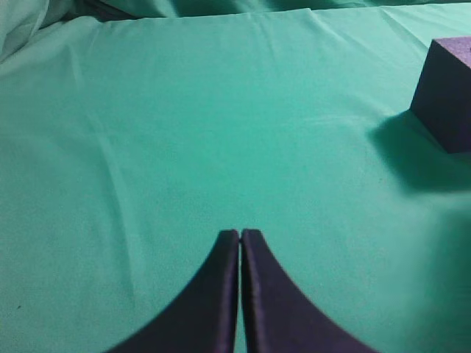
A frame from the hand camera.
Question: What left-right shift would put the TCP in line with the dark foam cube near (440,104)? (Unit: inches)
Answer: 7.4in right, approximately.

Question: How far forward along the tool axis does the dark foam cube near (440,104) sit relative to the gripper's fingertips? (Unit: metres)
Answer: 0.241m or so.

